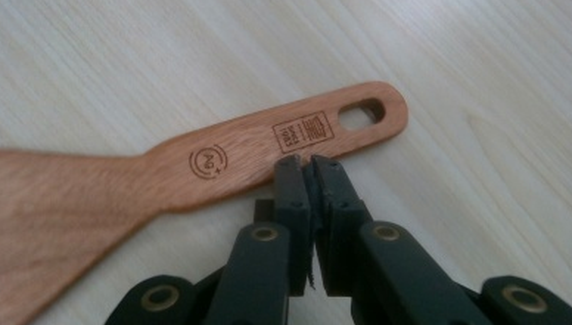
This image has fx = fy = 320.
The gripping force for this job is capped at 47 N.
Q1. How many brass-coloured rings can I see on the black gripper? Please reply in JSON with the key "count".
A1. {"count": 4}

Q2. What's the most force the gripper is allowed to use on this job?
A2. The gripping force is capped at 47 N.

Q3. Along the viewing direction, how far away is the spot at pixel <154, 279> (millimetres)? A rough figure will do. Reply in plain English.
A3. It's roughly 61 mm from the lens.

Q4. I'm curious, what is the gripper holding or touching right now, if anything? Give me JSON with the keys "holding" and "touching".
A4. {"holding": null, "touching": "unclear; the fingertips are at the edge of the wooden spatula's handle"}

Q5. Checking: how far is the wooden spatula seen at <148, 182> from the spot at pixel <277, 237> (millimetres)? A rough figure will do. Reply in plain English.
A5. Close to 62 mm.

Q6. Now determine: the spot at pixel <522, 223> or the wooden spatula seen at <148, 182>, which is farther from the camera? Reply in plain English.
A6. My answer is the spot at pixel <522, 223>.

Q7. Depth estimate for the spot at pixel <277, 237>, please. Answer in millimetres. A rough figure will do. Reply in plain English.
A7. It's roughly 70 mm from the lens.

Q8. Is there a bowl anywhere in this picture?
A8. No, there is no bowl in view.

